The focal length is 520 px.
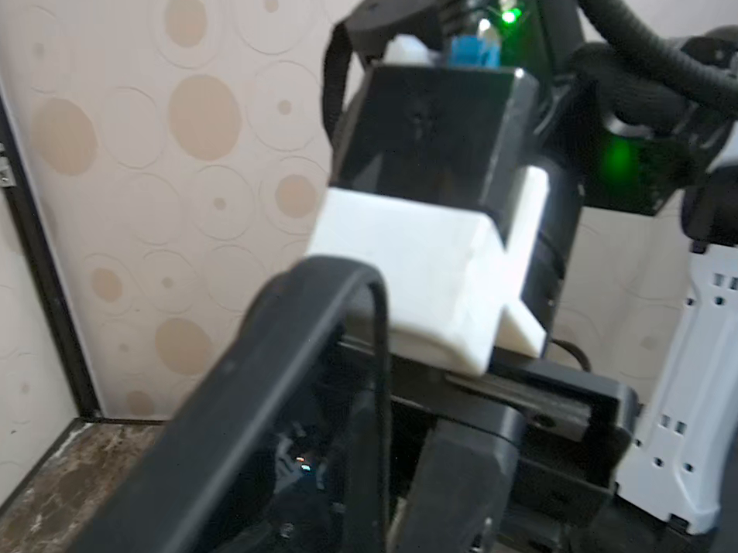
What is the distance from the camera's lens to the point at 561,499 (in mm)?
165

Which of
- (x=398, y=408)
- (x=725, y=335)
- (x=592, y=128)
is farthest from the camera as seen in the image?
(x=725, y=335)

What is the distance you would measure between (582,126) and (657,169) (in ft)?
0.10

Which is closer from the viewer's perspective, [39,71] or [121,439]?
[39,71]

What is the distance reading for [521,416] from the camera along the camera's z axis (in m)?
0.15

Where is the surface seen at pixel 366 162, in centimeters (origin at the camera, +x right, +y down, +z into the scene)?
(-0.1, -1.9, 9.4)

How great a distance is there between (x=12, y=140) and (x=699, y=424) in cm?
85.7

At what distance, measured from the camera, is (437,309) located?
0.09m

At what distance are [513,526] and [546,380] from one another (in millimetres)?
49

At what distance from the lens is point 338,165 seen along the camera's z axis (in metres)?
0.10

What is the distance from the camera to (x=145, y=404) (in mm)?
870

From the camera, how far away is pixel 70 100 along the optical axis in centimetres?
68.0

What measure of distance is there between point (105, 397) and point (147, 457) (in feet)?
3.16

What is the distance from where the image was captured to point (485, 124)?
0.09 m

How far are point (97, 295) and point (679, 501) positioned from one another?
775mm

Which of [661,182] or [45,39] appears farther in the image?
[45,39]

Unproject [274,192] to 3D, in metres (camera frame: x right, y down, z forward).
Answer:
(-0.136, -0.108, 0.712)

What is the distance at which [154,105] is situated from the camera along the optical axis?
2.218ft

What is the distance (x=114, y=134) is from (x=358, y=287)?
747 millimetres

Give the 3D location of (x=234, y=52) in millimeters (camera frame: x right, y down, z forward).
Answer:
(-175, -266, 647)

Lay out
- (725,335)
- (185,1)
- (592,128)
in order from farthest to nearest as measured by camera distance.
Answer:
(185,1) → (725,335) → (592,128)

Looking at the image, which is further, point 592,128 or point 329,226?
point 592,128

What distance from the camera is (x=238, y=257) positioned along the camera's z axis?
0.75m
